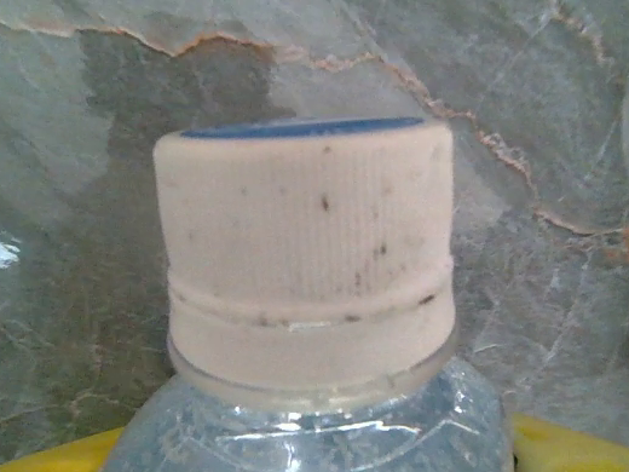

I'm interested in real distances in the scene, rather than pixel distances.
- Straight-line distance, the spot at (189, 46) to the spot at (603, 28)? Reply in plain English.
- Around 7.9 centimetres, point to point.
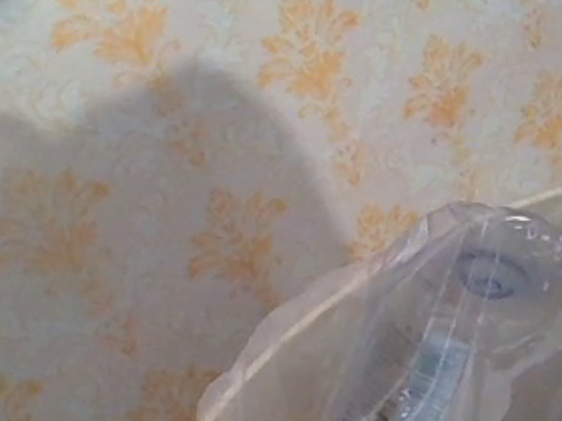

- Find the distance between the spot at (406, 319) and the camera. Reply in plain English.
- It's 21.0 centimetres away.
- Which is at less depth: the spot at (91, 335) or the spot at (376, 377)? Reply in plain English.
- The spot at (376, 377) sits closer.
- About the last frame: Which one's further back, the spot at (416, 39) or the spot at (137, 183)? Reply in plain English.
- the spot at (416, 39)
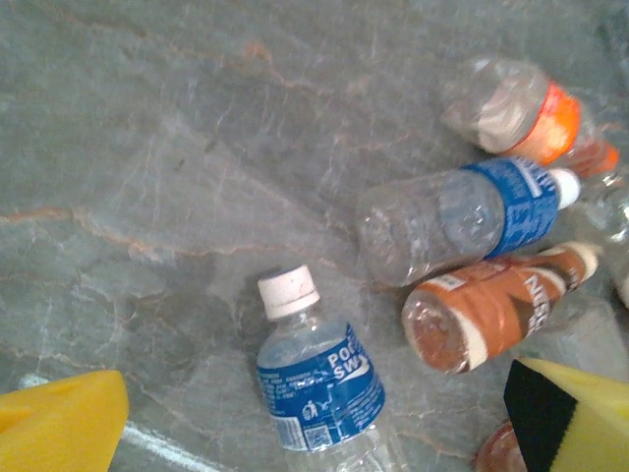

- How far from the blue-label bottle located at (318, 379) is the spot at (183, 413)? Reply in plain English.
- Approximately 9.5 centimetres.
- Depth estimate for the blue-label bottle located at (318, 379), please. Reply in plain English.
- 18.9 centimetres from the camera.
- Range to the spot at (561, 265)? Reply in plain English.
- Looks like 27.3 centimetres.
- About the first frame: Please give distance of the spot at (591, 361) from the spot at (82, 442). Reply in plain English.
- Roughly 11.7 centimetres.
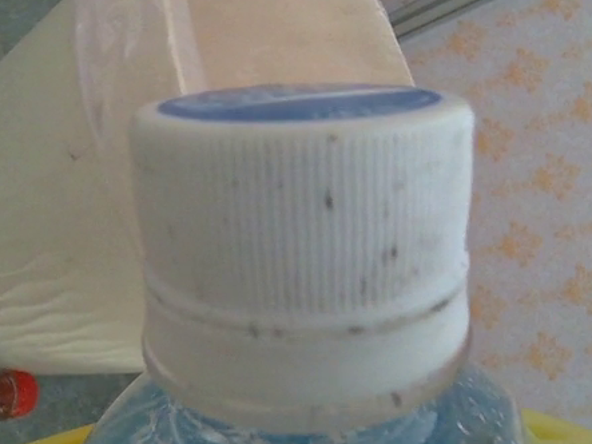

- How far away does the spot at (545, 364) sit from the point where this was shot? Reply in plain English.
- Around 64.2 centimetres.
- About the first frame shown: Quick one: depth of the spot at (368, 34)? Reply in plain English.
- Around 8.3 centimetres.
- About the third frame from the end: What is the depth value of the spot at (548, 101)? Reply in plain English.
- The camera is 48.2 centimetres from the spot at (548, 101).
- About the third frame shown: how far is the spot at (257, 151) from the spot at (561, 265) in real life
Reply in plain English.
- About 22.8 centimetres apart.
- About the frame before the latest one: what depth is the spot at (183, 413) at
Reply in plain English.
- 22.8 centimetres from the camera.
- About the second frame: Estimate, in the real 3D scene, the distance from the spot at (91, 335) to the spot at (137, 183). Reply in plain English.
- Roughly 7.4 centimetres.
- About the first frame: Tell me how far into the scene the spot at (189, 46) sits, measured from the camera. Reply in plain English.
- That's 7.7 centimetres.
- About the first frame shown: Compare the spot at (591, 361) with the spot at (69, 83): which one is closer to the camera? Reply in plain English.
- The closer one is the spot at (69, 83).
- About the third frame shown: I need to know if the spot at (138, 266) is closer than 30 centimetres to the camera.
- yes
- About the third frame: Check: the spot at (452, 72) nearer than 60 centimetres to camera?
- yes
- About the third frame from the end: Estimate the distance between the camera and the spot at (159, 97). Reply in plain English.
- About 34.2 centimetres.
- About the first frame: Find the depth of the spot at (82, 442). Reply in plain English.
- Approximately 7.9 centimetres.
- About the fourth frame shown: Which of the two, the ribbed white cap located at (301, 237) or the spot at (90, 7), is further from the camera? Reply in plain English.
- The spot at (90, 7) is farther.
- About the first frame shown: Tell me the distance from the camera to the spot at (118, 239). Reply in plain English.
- Maybe 8.2 centimetres.
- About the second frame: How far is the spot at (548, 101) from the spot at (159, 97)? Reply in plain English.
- It's about 25.6 centimetres.
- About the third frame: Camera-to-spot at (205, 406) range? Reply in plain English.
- Maybe 23.2 centimetres.
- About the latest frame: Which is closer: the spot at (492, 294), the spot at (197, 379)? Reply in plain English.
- It looks like the spot at (197, 379) is nearer.
